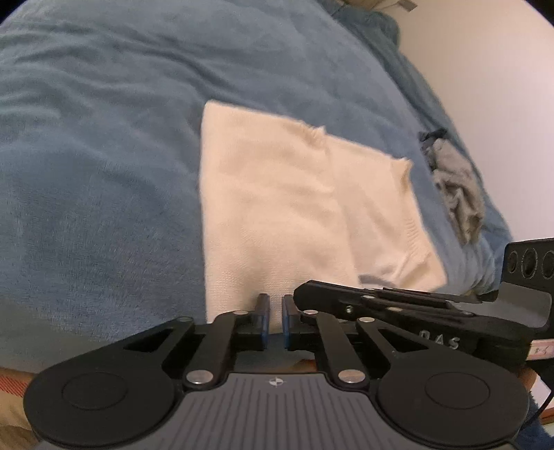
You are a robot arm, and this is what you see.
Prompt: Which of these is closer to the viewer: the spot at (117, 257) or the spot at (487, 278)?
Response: The spot at (117, 257).

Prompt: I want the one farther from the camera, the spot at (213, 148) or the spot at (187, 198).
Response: The spot at (213, 148).

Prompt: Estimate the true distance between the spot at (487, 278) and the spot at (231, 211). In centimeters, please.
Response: 75.3 cm.

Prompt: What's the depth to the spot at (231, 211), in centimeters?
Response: 17.6 cm.

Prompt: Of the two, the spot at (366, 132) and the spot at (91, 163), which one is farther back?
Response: The spot at (366, 132).

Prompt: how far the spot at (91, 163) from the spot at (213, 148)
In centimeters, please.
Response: 10.0 cm.

